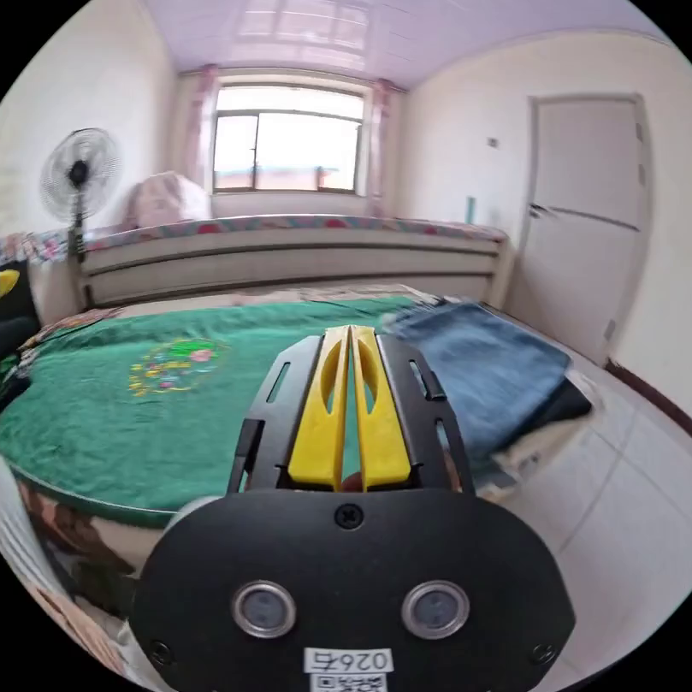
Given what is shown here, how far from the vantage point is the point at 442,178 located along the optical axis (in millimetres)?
3387

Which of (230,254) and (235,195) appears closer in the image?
(230,254)

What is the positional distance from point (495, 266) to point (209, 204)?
489.7 cm

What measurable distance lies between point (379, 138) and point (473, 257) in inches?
135.50

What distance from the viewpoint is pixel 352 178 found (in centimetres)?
449.5

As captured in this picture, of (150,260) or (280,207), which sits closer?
(150,260)

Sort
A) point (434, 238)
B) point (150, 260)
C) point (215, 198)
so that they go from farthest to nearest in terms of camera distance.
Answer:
point (215, 198) > point (434, 238) > point (150, 260)

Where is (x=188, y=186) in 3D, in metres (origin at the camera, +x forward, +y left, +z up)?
(2.772, 2.480, 2.416)

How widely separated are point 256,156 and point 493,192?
4.374m

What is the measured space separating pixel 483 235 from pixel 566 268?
1143 mm

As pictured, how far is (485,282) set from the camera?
9.941ft

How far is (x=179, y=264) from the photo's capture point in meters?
1.812

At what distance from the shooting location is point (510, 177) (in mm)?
2293

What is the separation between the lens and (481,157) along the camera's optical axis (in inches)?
101.76

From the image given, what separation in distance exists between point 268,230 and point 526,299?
3170 millimetres

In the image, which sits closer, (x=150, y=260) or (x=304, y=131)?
(x=150, y=260)

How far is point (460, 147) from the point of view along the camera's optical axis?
283.8cm

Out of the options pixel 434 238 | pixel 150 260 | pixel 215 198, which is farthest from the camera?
pixel 215 198

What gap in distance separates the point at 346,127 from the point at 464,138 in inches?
102.77

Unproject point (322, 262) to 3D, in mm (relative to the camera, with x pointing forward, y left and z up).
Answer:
(2235, 229, 806)

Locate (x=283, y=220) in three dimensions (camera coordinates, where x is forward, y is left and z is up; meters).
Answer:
(1.929, 0.567, 1.107)

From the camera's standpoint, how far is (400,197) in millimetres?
4585

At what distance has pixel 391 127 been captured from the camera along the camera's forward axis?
3802 millimetres
